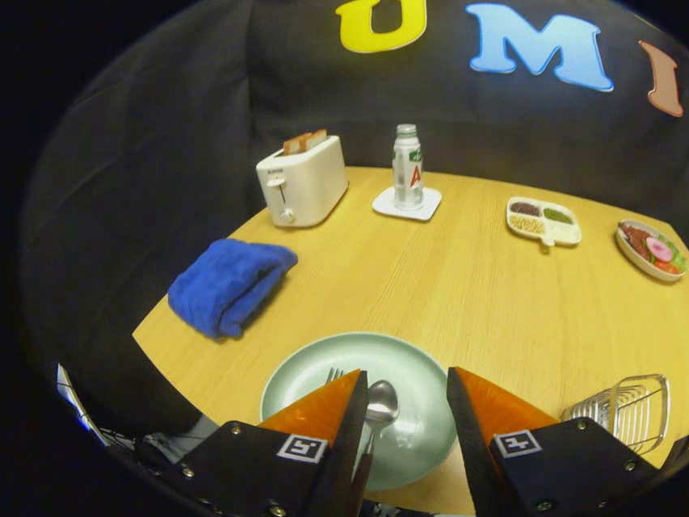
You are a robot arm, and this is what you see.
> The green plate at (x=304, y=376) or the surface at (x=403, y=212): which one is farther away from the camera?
the surface at (x=403, y=212)
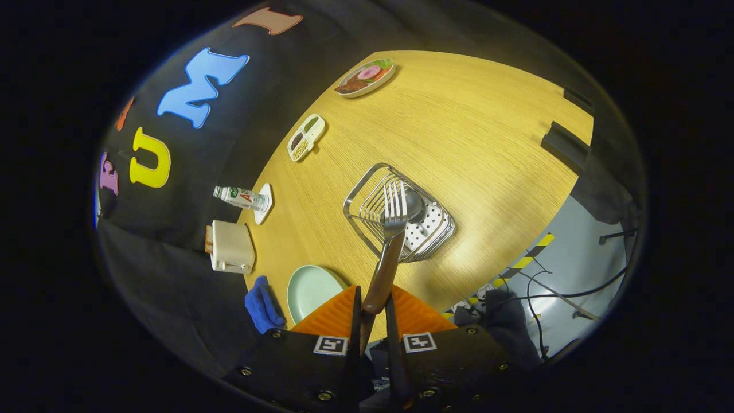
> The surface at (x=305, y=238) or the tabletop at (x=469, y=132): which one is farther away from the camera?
the surface at (x=305, y=238)
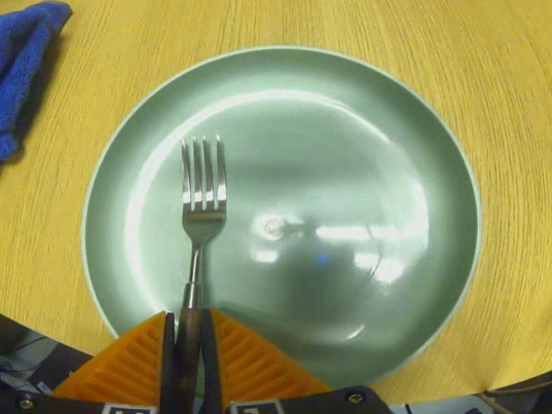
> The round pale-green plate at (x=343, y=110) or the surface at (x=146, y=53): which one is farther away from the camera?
the surface at (x=146, y=53)
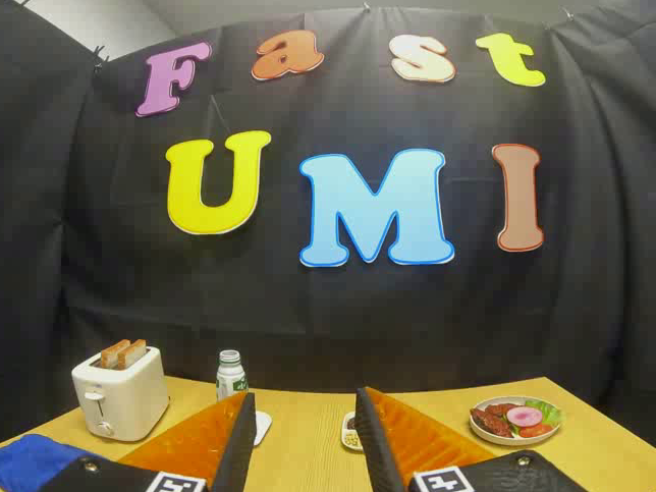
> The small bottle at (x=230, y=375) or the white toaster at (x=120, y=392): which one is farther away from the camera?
the small bottle
